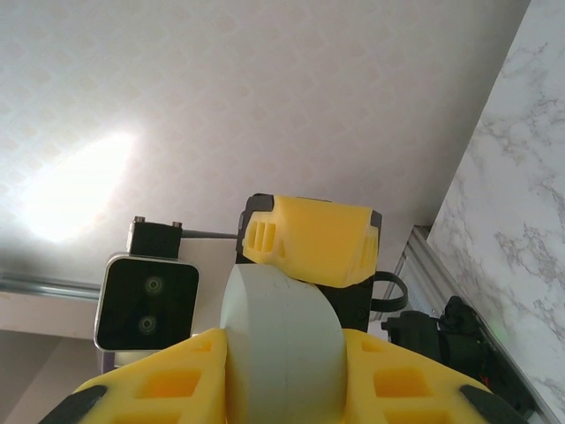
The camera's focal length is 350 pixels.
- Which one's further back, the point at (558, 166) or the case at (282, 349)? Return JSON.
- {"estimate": "point at (558, 166)"}
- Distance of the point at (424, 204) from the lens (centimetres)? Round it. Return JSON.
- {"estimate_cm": 74}
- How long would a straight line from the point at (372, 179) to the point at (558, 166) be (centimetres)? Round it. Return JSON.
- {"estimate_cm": 32}
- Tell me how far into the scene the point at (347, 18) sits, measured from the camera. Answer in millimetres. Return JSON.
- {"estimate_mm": 574}
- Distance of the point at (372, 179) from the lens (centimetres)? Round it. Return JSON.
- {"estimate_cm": 71}
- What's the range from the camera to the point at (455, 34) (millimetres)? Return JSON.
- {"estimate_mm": 594}
